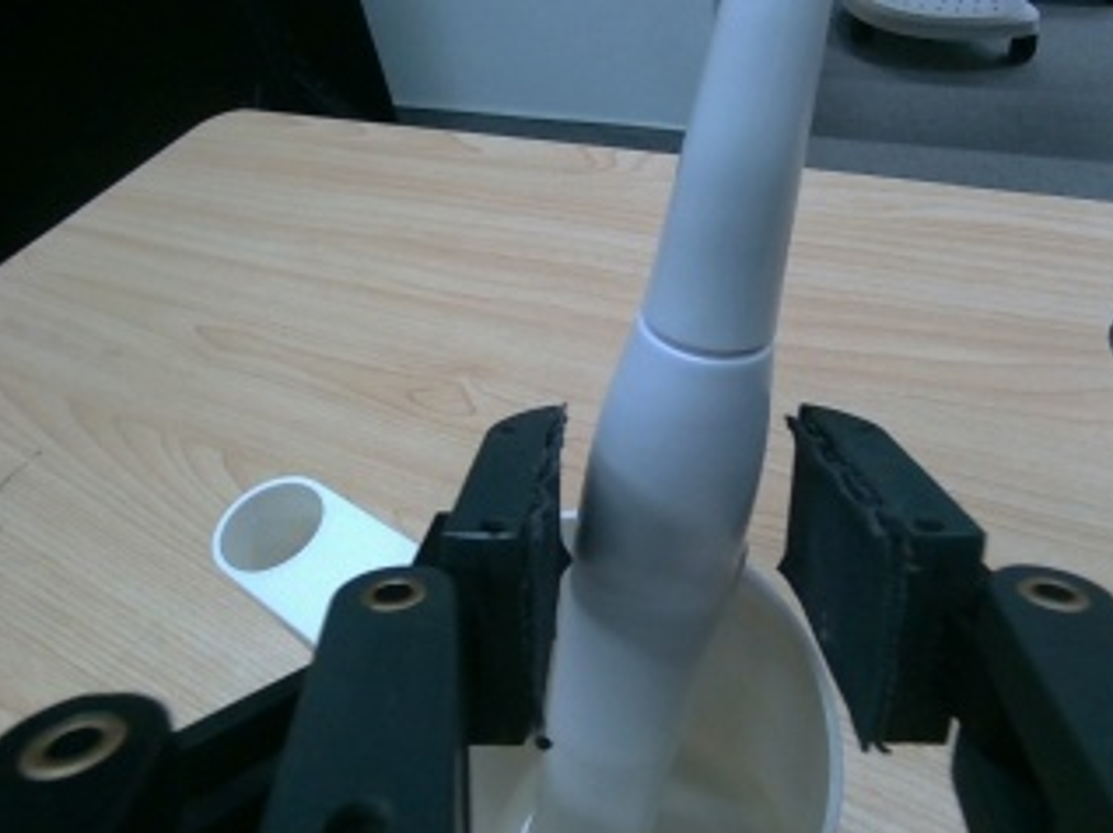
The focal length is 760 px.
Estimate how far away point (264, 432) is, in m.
0.297
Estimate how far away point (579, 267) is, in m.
0.338
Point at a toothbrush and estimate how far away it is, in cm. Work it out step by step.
Location: (684, 414)
Opposite edges: (608, 404), (765, 437)
Apparent size = √((765 - 608)² + (437 - 404)²) = 160 px
Actual size ≈ 1.9 cm
Depth = focal length × actual size / apparent size = 760 × 1.9 / 160 = 9.0 cm
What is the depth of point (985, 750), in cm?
6.8
